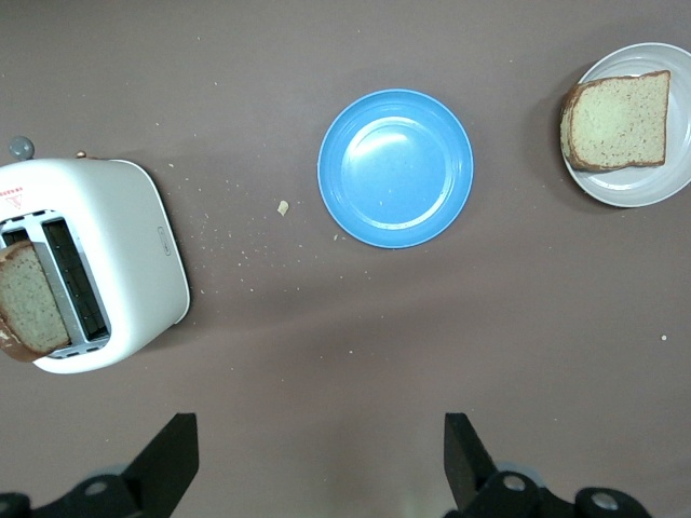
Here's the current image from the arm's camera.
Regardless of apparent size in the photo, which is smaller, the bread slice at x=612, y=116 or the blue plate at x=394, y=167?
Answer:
The bread slice
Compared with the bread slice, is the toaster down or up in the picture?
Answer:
Down
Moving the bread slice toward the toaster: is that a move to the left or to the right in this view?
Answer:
Left
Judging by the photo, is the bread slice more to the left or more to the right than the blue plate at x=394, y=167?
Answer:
Right
